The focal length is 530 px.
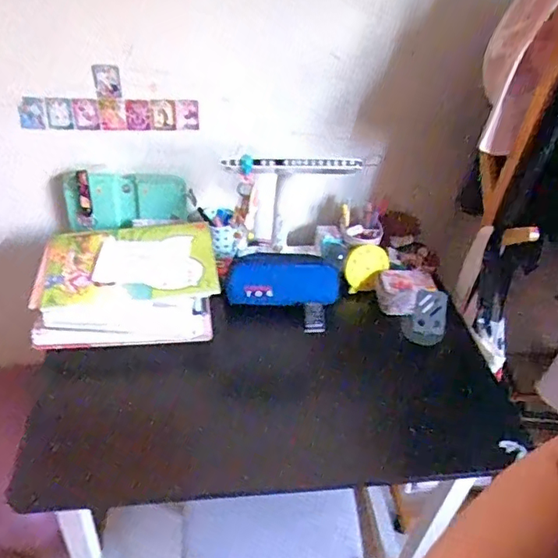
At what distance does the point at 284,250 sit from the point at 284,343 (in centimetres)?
22.5

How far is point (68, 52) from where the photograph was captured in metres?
0.995

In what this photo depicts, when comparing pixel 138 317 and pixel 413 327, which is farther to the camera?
pixel 413 327

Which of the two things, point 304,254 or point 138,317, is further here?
point 304,254

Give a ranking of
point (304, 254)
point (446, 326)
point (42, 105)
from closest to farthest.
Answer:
point (42, 105)
point (446, 326)
point (304, 254)

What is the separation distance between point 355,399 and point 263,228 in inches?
15.98

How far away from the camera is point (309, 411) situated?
106.2cm

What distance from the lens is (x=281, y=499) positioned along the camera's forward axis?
1.040 meters

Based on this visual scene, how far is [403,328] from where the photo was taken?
1079 mm

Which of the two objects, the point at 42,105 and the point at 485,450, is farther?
the point at 485,450

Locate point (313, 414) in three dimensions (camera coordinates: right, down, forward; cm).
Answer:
(7.0, 27.1, 106.7)

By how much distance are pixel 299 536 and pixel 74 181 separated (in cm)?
80.7

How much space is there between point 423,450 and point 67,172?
2.844ft

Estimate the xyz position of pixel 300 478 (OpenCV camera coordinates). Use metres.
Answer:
(0.045, 0.415, 1.106)

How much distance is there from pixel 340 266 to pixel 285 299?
0.474 ft

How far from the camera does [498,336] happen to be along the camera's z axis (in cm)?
113.3

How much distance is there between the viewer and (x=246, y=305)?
103.9cm

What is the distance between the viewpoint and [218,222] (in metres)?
1.097

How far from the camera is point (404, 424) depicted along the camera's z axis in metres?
1.032

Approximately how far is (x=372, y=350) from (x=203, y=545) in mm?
499

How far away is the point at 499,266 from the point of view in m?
1.066

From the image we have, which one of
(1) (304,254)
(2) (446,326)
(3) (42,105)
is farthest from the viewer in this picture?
(1) (304,254)

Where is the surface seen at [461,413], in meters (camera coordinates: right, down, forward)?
(0.369, 0.271, 1.075)
